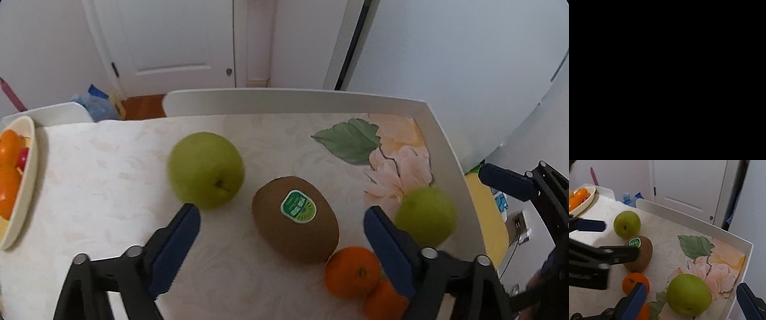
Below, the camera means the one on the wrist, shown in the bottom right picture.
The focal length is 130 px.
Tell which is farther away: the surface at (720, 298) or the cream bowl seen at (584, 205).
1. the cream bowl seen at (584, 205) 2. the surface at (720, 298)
1.

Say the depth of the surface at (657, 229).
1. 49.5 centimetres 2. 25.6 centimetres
2.

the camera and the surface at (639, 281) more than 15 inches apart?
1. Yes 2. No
2.

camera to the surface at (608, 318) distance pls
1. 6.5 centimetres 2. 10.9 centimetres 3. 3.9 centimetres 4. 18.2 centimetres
1.

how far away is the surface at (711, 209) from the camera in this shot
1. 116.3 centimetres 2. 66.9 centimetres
1.

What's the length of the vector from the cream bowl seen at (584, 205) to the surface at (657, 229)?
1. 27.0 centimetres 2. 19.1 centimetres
1.

